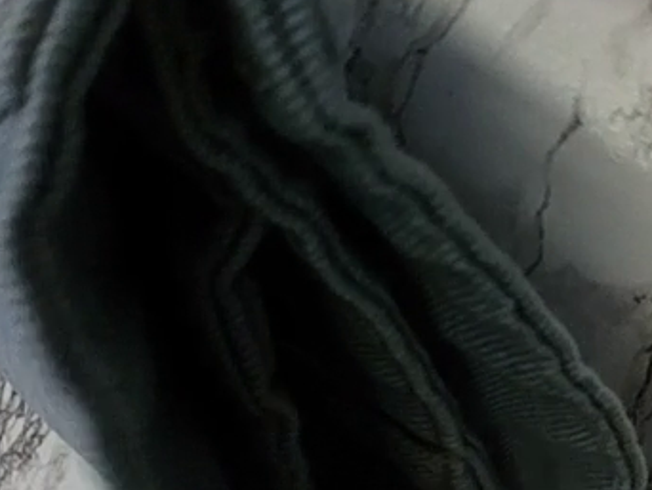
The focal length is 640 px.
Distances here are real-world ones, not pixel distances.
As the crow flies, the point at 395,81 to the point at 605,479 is eleven centimetres.
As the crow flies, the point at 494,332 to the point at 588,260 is four centimetres.
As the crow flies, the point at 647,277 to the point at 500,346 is four centimetres.
